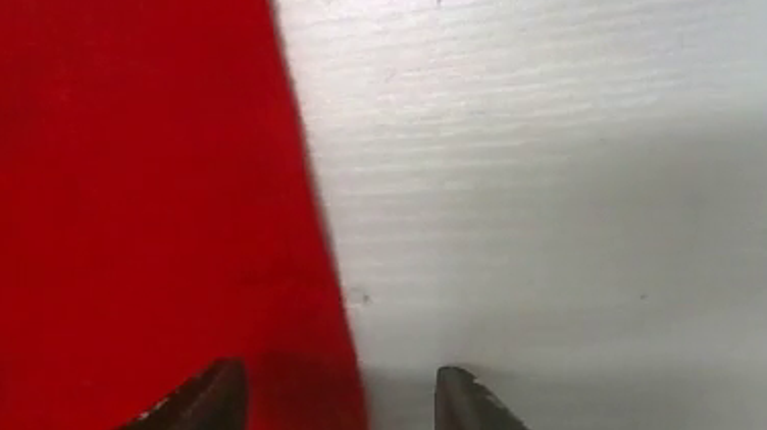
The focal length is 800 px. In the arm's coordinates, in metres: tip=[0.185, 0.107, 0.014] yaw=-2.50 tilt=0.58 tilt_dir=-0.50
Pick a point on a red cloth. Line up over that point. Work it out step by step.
Red cloth: pixel (15, 194)
Going straight down, the gripper lands at: (346, 375)
Offset right in the image: about -0.064 m
Offset up in the image: about 0.033 m
Image right, in the arm's axes = (cos(yaw), sin(yaw)) = (cos(-2.50), sin(-2.50)) = (-0.801, -0.598)
Image up, in the arm's axes = (-sin(yaw), cos(yaw)) = (0.598, -0.801)
Move = offset right * image right + offset up * image up = -0.064 * (-0.801, -0.598) + 0.033 * (0.598, -0.801) = (0.071, 0.012) m
Goal = tip + move = (0.185, 0.107) + (0.071, 0.012) = (0.256, 0.119) m
Distance to move = sqrt(0.071^2 + 0.012^2) = 0.072 m
Lined up to begin with (within 0.02 m)? 0.072 >= 0.02, so no
